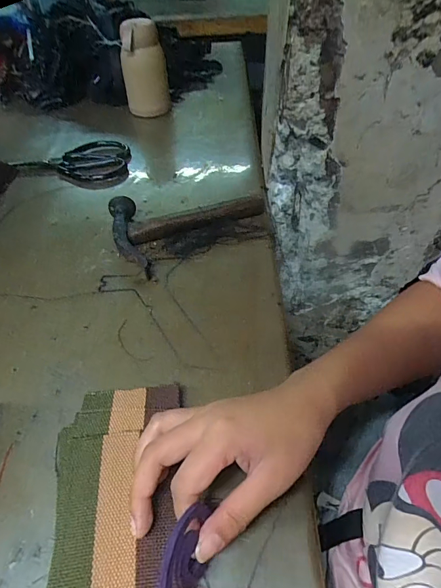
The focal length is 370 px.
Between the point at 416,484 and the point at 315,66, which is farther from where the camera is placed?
the point at 315,66

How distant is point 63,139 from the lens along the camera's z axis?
0.64 meters

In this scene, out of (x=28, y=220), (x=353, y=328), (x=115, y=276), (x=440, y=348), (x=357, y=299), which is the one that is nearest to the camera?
(x=440, y=348)

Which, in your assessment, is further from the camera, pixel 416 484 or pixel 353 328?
pixel 353 328

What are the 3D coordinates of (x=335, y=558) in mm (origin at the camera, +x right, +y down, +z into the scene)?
(103, 237, 328)

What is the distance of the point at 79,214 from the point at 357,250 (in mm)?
367

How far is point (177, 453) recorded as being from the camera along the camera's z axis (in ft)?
0.76

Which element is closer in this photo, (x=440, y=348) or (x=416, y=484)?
(x=416, y=484)

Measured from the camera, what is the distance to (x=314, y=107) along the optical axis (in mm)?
345

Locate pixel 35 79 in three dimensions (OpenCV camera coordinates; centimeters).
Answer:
(-37.7, -43.7, 74.3)

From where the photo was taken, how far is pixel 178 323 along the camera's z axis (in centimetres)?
36.1

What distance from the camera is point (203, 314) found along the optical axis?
1.212 feet

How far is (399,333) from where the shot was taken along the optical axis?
30.7 centimetres

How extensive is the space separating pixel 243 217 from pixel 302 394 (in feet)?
0.86

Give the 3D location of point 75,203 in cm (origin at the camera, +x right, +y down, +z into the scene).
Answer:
(-19.9, -12.5, 50.1)

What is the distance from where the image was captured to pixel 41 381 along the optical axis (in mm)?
325

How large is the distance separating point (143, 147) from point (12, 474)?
60.8cm

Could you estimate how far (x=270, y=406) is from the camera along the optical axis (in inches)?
9.62

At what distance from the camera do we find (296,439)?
23.3 cm

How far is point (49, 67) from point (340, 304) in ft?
2.37

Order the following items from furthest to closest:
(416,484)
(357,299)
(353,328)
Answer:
1. (353,328)
2. (357,299)
3. (416,484)

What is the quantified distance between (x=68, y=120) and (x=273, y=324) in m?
0.59

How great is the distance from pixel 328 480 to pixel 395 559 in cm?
14.9
